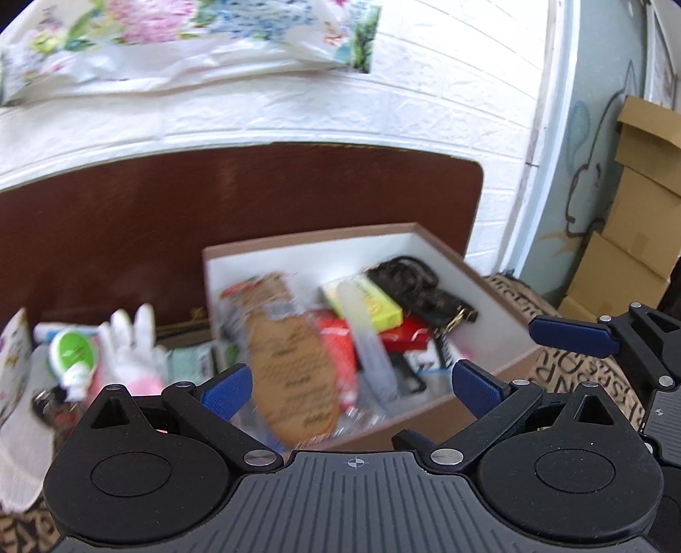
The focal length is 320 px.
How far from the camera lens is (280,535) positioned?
0.039 m

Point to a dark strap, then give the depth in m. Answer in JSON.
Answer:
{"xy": [413, 281], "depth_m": 0.408}

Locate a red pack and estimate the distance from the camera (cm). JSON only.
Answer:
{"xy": [404, 336], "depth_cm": 35.3}

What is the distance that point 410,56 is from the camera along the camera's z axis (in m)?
0.359

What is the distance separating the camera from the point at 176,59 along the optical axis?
0.215m

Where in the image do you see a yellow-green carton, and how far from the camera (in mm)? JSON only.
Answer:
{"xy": [370, 302], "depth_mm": 385}

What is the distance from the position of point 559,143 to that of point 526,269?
0.373 meters

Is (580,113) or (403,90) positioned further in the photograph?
(580,113)

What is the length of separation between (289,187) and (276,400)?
240 mm

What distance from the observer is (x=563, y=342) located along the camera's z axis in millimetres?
147

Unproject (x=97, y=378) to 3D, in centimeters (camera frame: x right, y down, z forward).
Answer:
(-28.0, 9.7, 25.4)

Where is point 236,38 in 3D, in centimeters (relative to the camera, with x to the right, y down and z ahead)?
(-11.8, -25.6, 23.1)

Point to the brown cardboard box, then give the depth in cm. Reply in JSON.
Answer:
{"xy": [481, 281], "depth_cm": 35.9}

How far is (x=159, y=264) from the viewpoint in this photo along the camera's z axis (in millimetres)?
326

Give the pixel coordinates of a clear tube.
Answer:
(366, 336)

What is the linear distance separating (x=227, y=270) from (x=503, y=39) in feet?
2.011

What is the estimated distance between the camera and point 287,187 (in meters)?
0.355

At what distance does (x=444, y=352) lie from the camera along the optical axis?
34.9cm

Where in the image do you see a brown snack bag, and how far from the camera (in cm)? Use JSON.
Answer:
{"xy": [290, 362], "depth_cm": 27.2}

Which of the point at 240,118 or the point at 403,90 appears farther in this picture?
the point at 403,90

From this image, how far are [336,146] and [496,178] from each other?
0.386 metres

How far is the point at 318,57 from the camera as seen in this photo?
0.876ft

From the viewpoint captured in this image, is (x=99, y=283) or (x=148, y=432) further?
(x=99, y=283)
